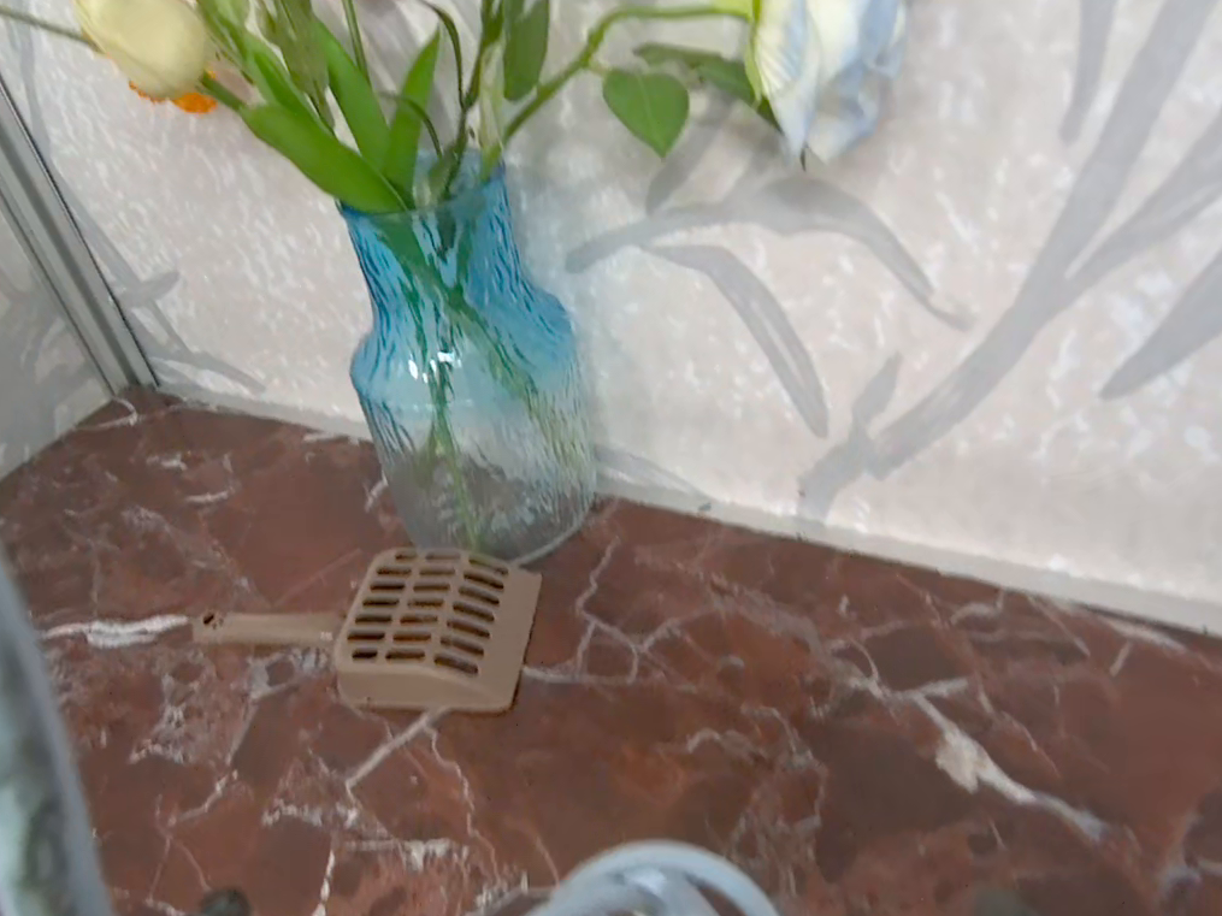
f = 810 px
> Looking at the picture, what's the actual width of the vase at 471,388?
About 0.12 meters
